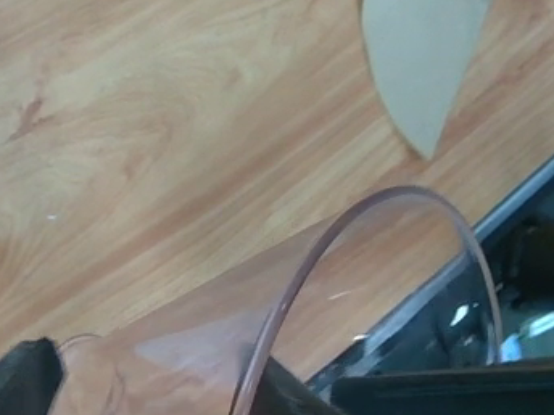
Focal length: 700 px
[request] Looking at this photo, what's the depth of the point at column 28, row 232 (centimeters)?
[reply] around 29.3 centimeters
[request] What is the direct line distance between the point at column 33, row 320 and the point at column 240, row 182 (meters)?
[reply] around 0.130 meters
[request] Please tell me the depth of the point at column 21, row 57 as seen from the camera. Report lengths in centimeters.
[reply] around 28.8 centimeters
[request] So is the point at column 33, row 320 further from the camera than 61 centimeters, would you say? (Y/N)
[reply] N
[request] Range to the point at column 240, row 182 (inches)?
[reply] around 14.5 inches
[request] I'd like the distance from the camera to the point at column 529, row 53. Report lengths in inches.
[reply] around 20.3 inches
